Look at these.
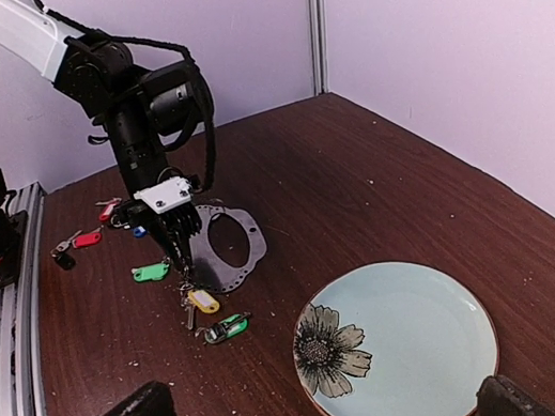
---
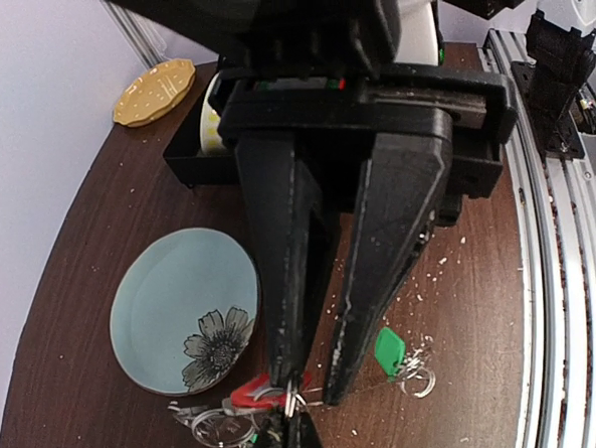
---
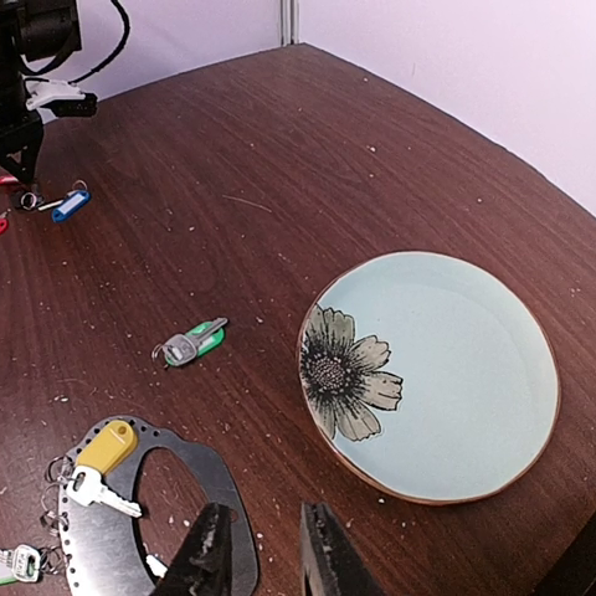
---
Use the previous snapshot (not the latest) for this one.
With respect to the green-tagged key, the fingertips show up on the left side of the frame.
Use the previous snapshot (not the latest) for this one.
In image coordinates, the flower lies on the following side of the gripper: left.
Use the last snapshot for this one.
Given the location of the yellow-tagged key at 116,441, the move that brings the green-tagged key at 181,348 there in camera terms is 3.8 cm left, 5.8 cm down and 4.6 cm back.
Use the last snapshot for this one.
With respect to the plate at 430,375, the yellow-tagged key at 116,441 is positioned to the left in the frame.
